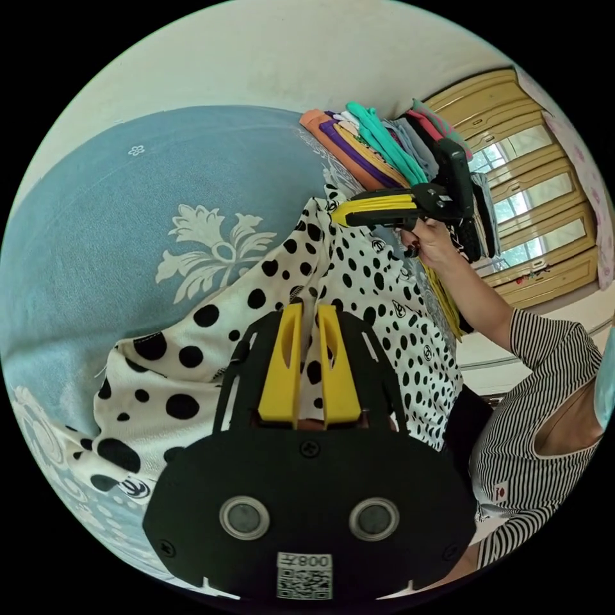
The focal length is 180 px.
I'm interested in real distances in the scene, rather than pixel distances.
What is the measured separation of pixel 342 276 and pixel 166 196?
1.016 ft

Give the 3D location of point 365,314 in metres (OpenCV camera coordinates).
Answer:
(0.105, 0.005, 0.335)

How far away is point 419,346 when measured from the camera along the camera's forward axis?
42.8 cm

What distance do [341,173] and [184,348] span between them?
589 mm

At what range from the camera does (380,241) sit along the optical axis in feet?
1.340

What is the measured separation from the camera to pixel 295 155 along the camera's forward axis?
0.342m

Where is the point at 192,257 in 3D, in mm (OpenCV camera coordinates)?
(-140, -64, 181)

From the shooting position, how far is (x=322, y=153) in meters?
0.426

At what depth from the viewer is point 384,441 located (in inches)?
1.88

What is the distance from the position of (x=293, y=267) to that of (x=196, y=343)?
0.541ft

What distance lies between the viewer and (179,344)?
0.147 m

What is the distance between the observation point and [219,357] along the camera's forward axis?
171mm

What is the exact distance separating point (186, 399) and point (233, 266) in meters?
0.161

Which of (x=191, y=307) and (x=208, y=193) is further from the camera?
(x=208, y=193)

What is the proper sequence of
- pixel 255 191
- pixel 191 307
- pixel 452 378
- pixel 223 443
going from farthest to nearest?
pixel 452 378, pixel 255 191, pixel 191 307, pixel 223 443

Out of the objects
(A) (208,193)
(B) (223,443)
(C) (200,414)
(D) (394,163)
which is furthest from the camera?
(D) (394,163)

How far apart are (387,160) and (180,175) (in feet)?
1.858

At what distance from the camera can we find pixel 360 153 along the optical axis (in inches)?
16.52

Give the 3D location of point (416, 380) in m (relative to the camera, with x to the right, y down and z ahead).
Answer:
(0.267, 0.174, 0.390)

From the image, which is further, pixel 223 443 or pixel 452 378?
pixel 452 378

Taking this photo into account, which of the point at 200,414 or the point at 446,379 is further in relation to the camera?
the point at 446,379

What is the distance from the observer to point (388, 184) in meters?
0.465

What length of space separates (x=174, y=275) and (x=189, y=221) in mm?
78
